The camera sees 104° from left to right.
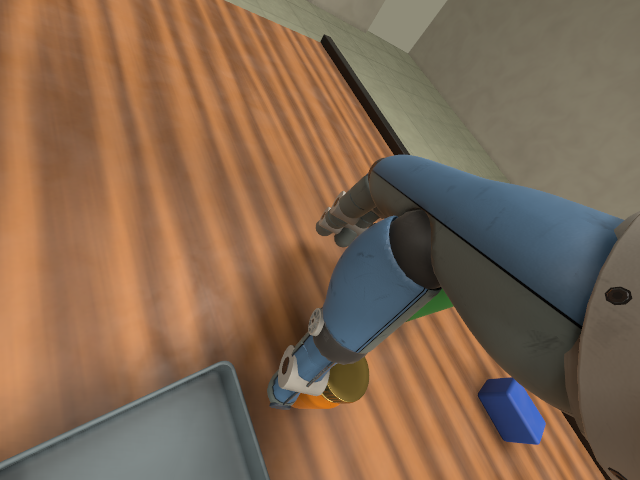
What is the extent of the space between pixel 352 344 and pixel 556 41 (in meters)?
6.271

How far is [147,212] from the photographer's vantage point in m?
0.276

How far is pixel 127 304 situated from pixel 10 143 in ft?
0.645

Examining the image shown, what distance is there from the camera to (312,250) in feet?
1.210

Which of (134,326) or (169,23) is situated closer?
(134,326)

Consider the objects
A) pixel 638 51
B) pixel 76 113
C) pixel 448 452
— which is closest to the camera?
pixel 76 113

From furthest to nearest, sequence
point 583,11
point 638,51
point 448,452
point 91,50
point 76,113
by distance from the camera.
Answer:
1. point 583,11
2. point 638,51
3. point 91,50
4. point 448,452
5. point 76,113

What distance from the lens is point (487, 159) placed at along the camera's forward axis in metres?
4.731

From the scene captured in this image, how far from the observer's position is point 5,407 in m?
0.168

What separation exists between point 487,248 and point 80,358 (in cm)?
28.2

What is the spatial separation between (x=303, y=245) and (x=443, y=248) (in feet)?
0.915

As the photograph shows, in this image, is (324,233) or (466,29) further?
(466,29)

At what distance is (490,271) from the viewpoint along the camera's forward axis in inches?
2.98

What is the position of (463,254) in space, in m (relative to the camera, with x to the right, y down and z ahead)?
(0.049, 0.005, 0.086)

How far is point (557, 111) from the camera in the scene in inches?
162.22

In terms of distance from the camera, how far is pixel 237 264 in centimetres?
30.0

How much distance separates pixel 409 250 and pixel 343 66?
0.828 metres

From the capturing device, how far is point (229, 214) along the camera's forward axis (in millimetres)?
328

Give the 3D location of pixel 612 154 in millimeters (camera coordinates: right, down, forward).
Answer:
(4367, -1276, 3756)

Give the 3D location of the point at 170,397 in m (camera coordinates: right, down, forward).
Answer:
(-0.125, 0.131, 0.210)

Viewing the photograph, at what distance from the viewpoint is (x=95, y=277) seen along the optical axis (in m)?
0.226

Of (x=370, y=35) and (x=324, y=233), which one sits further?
(x=370, y=35)

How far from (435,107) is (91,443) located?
5.659 metres
